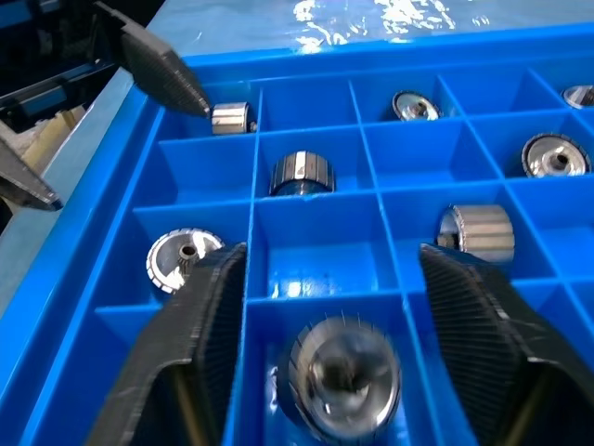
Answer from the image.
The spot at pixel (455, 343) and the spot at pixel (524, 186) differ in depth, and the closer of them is the spot at pixel (455, 343).
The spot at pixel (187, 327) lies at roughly 66 mm from the camera.
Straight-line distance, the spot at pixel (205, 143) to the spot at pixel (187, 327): 135 mm.
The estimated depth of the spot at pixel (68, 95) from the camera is 159 mm.
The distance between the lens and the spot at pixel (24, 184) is 114 mm.
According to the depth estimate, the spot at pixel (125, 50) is 150 mm from the camera.
